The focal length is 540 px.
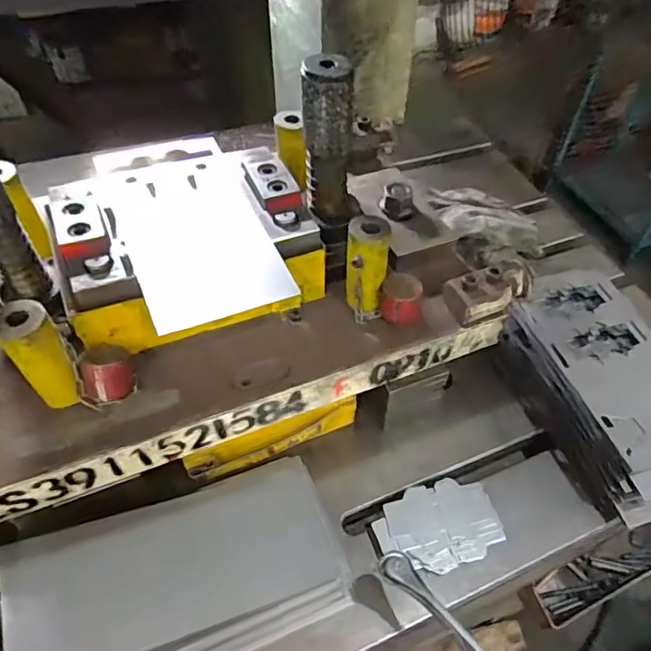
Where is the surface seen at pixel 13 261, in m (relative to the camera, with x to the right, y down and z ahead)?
(-0.269, -0.053, 0.510)

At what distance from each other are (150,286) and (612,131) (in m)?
2.456

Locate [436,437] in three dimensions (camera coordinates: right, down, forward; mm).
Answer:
(134, 135, 629)

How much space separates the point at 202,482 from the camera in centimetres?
55.3

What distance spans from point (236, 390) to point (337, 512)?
0.174 meters

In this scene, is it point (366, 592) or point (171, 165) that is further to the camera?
point (171, 165)

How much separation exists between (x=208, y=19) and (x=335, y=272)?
5.470 ft

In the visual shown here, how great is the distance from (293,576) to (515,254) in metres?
0.543

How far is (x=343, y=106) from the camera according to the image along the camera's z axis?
51.0 cm

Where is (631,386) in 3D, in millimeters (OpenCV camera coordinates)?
(347, 69, 580)

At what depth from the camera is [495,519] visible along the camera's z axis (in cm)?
53.9

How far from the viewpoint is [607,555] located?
78.7 cm

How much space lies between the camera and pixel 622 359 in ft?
1.974

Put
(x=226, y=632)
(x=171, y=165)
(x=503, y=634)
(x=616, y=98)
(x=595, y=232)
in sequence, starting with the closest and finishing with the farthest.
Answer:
(x=226, y=632), (x=171, y=165), (x=503, y=634), (x=616, y=98), (x=595, y=232)

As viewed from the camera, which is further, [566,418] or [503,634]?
[503,634]

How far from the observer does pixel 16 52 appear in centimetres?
197.8

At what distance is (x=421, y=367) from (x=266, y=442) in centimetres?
18.3

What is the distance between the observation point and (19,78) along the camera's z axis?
2018mm

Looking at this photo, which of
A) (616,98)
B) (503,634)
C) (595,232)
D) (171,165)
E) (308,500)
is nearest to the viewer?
(308,500)

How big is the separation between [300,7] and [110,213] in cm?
63.3

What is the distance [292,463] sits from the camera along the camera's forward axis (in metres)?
0.548

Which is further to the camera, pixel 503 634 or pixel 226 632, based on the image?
pixel 503 634

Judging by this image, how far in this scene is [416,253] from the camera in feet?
2.015
